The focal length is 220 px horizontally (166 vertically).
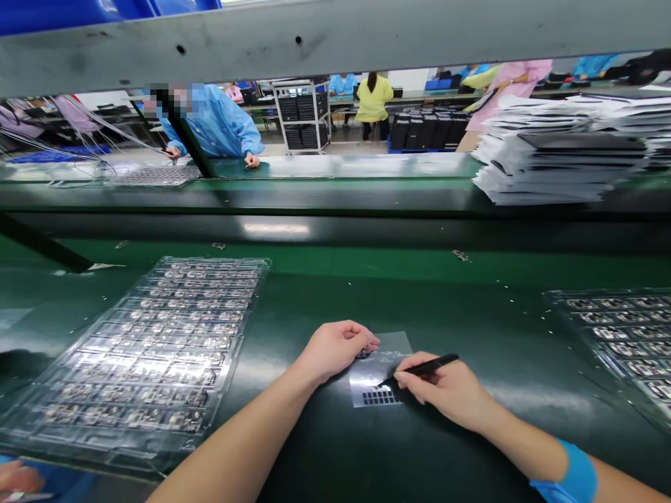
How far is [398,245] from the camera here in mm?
634

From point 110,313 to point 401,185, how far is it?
950mm

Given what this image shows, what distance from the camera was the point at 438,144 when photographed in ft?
10.209

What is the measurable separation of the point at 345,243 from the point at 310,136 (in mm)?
3189

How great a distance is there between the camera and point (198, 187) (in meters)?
1.017

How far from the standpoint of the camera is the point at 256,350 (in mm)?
362

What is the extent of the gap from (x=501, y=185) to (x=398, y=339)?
0.685 m

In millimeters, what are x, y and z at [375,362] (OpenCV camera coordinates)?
(62, 230, 347)

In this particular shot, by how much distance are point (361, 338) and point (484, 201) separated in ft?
2.614

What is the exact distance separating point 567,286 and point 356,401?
1.591 ft

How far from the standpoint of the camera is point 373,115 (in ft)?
10.760

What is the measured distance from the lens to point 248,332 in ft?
1.259

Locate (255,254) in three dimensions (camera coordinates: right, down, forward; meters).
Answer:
(-0.205, 0.011, 0.561)

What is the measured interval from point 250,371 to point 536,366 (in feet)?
1.411

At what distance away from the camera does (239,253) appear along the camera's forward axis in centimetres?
56.5

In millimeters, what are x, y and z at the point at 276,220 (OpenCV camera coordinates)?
(-192, -133, 718)

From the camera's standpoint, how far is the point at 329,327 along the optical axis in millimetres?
324

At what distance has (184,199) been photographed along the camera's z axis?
111.4 centimetres
